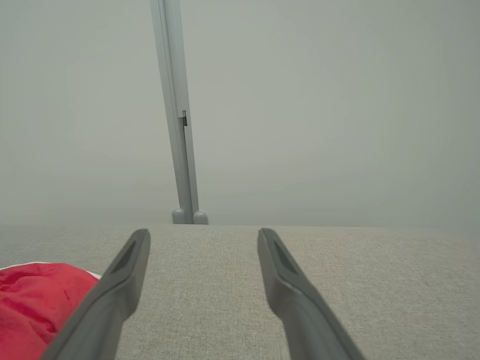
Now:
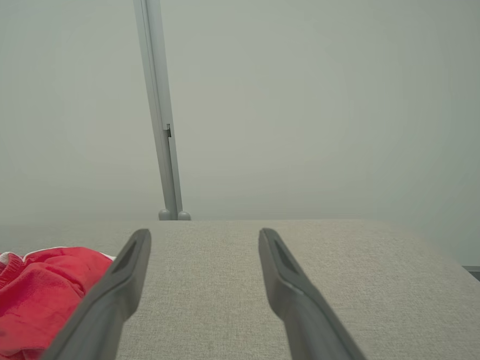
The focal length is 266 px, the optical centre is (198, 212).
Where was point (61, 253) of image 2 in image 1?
[38, 271]
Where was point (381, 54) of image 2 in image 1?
[447, 23]
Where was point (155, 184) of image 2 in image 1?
[169, 180]
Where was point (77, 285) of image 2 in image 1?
[45, 325]
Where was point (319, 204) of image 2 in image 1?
[360, 206]
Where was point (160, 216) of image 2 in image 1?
[173, 216]
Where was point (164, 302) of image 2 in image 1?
[171, 350]
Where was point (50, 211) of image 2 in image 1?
[55, 209]
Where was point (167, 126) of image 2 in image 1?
[183, 113]
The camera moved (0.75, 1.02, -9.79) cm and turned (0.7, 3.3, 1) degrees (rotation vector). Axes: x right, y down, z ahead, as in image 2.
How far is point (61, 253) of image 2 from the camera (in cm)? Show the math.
Match in image 1: (38, 271)
Lens distortion: small
Corrected for the turn = (38, 271) rotated by (-0.7, -3.3, -1) degrees = (17, 280)
Shift in x = 17 - 61 = -44 px
Pixels from centre = 17 - 198 = -181 px
Depth = (focal length * move right - pixels from centre * move ahead) / shift = (266 * 0.75 - (-181) * (-9.79)) / (-44) = (199.5 - 1771.99) / (-44) = -1572.49 / (-44) = 35.7 cm
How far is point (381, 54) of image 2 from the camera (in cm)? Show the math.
Match in image 1: (447, 23)
Lens distortion: too large to triangulate
Depth by eye ~ 57.8 cm
